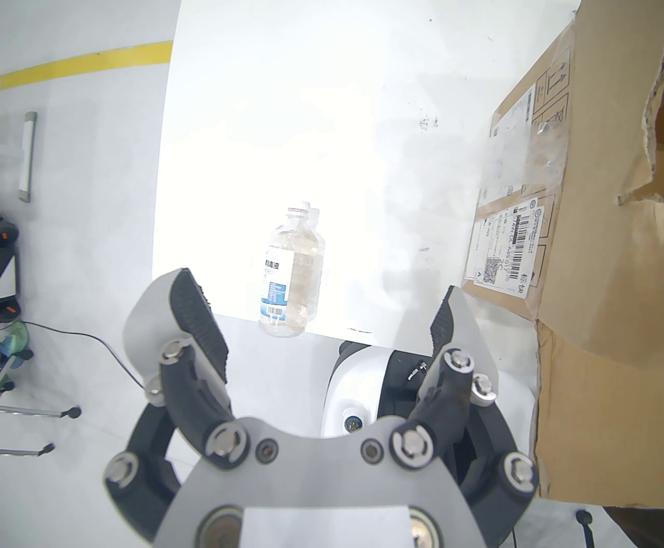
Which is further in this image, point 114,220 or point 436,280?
point 114,220

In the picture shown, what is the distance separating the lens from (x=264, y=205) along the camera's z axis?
1.221 feet

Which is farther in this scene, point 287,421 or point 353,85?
point 287,421

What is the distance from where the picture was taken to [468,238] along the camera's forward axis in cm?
32.8

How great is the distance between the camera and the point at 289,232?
1.046ft

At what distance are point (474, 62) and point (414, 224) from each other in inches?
8.93

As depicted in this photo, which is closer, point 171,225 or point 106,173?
point 171,225

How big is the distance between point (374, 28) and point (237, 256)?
377mm

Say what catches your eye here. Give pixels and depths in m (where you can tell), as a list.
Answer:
- clear bottle [289,275]
- desk [311,103]: 0.345 m

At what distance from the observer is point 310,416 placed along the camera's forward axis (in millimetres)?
1022

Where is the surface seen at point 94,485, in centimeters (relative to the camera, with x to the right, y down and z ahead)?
(-136.5, 125.2, 131.0)

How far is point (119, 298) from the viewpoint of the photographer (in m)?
1.15

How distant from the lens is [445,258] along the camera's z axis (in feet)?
1.10

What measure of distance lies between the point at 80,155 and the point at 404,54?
1534 millimetres

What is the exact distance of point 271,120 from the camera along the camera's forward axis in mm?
358

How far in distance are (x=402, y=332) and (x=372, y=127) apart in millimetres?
289

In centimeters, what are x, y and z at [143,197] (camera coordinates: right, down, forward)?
(-79.7, -34.8, 107.1)

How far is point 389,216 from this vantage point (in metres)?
0.34
